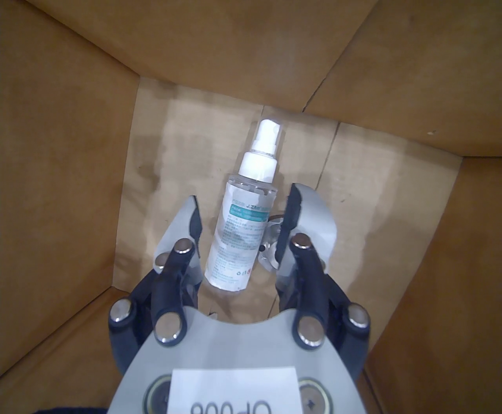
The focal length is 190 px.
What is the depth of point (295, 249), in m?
0.080
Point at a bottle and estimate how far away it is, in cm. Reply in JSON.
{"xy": [250, 193], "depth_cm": 13.1}
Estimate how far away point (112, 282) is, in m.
0.202
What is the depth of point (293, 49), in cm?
7.3
